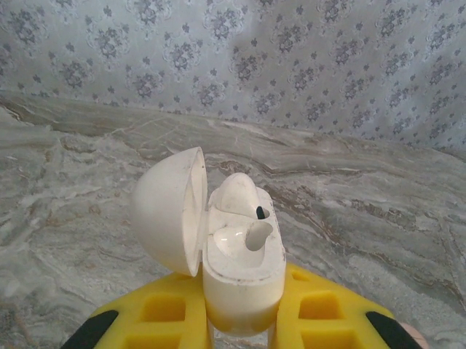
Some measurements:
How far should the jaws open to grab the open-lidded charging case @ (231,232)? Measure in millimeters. 46 mm
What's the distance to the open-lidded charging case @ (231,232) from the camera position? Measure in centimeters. 7.4 cm
